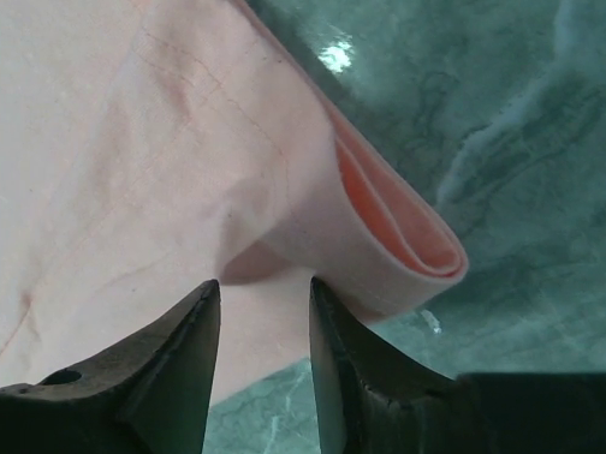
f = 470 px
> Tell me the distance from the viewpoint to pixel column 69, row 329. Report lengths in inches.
The depth is 8 inches.
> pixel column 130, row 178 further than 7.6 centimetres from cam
Yes.
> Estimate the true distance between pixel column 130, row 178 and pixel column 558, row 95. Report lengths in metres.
0.13 metres
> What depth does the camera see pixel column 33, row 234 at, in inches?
Approximately 8 inches.
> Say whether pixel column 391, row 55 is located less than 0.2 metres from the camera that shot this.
Yes.
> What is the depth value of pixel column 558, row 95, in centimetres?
11 centimetres from the camera.
